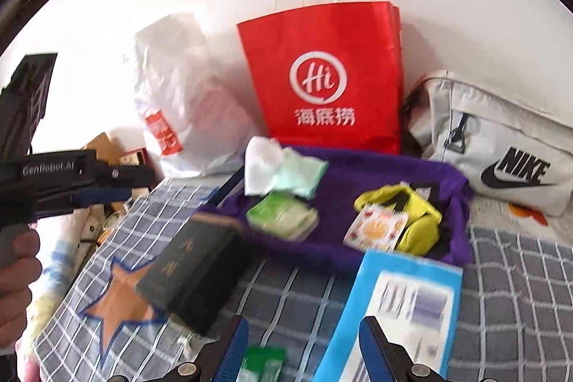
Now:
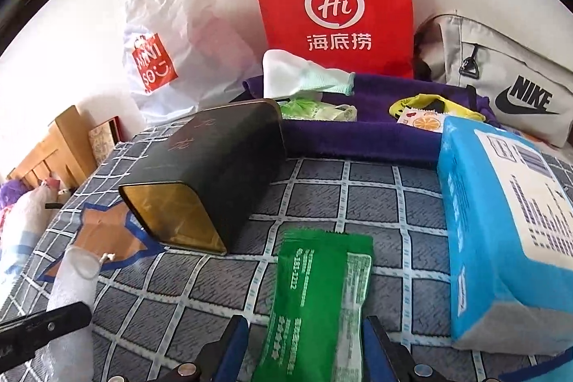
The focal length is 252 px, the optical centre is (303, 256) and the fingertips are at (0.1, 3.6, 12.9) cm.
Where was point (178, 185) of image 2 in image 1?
[165, 308]
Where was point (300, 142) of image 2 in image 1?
[263, 251]
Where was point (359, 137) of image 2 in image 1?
[301, 255]
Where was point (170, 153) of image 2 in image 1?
[161, 276]
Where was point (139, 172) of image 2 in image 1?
[142, 283]
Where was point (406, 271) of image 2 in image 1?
[299, 374]
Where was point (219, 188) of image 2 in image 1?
[195, 302]
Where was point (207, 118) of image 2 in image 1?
[188, 237]
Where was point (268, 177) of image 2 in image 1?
[237, 277]
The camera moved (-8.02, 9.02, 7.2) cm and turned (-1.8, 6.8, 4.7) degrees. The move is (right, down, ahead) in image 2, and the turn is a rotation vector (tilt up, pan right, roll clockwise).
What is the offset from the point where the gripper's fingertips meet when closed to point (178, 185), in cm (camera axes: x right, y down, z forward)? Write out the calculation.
In image 1: (165, 308)
Lens distortion: too large to triangulate
Depth by eye ≈ 11.5 cm
Right of the camera ≈ -6.5 cm
Down from the camera ≈ -3.7 cm
From the fingertips = (right, down, depth) - fingertips = (-6.5, -3.7, 11.5) - (0.1, 3.6, 12.9) = (-6.6, -7.3, -1.4) cm
Would the fingertips close on that exact spot? no
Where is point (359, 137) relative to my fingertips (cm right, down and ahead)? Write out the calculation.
In image 1: (301, 255)
Lens distortion: too large to triangulate
Depth by eye ≈ 18.7 cm
Right of the camera ≈ 4.6 cm
Down from the camera ≈ -9.8 cm
From the fingertips = (right, down, depth) - fingertips = (4.6, -9.8, 18.7) - (0.1, 3.6, 12.9) = (4.5, -13.4, 5.8) cm
Would the fingertips close on that exact spot? no
